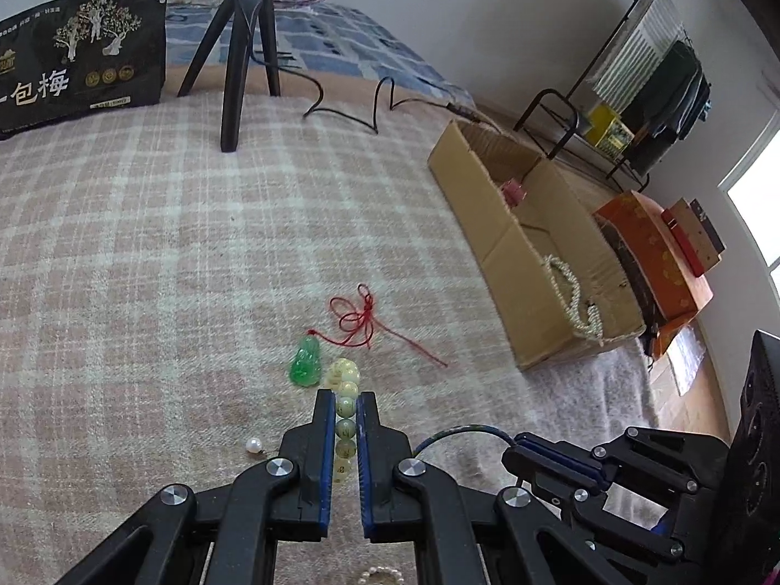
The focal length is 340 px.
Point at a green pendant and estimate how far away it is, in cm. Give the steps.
Pixel: (306, 363)
Opposite edges: (305, 336), (305, 386)
Apparent span = 386 - 336 = 50 px
True span ≈ 3.0 cm
Distance = focal length * true span / apparent span = 340 * 3.0 / 50 = 20.4 cm
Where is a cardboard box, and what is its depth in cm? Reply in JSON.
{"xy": [472, 159], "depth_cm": 26.8}
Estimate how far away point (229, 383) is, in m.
0.174
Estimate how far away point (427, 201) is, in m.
0.311
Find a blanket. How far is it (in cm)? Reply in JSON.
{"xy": [114, 286], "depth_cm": 17.6}
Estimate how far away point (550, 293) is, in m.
0.206
